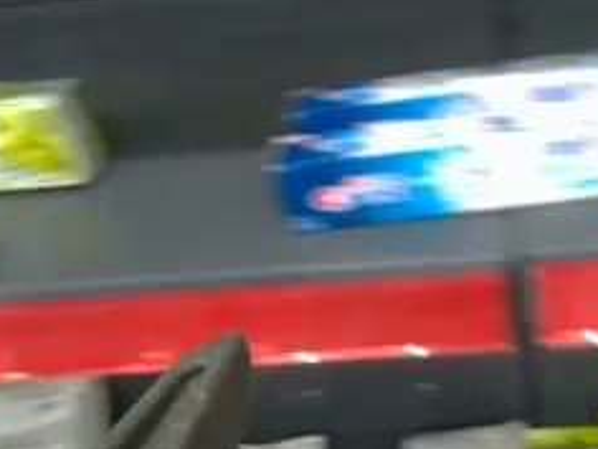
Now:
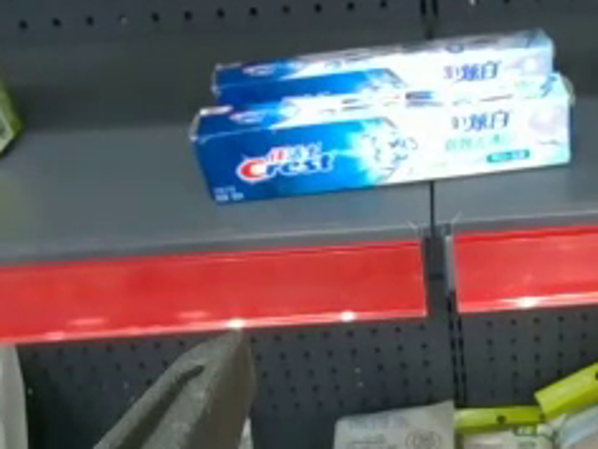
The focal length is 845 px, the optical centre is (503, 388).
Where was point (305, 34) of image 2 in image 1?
[383, 56]
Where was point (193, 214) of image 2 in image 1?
[271, 244]
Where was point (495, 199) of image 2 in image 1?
[579, 227]
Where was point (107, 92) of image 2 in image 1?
[190, 118]
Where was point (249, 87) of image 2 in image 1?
[327, 114]
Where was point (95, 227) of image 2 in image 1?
[176, 257]
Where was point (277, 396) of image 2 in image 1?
[349, 415]
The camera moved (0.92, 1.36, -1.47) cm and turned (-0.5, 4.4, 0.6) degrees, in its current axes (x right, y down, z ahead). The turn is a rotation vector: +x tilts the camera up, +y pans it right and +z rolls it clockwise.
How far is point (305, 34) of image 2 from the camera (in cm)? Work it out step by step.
In image 1: (383, 56)
Lens distortion: small
Corrected for the turn = (383, 56) rotated by (0.5, -4.4, -0.6) degrees = (312, 44)
Disparity in y = 44 - 34 = 10 px
Pixels from centre = 44 - 388 = -344 px
Depth = (focal length * move down - pixels from centre * move ahead) / disparity = (845 * 1.36 - (-344) * (-1.47)) / 10 = (1149.2 - 505.68) / 10 = 643.52 / 10 = 64.4 cm
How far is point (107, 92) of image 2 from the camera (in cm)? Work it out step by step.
In image 1: (190, 118)
Lens distortion: small
Corrected for the turn = (190, 118) rotated by (0.5, -4.4, -0.6) degrees = (110, 105)
Disparity in y = 105 - 92 = 13 px
Pixels from centre = 105 - 388 = -283 px
Depth = (focal length * move down - pixels from centre * move ahead) / disparity = (845 * 1.36 - (-283) * (-1.47)) / 13 = (1149.2 - 416.01) / 13 = 733.19 / 13 = 56.4 cm
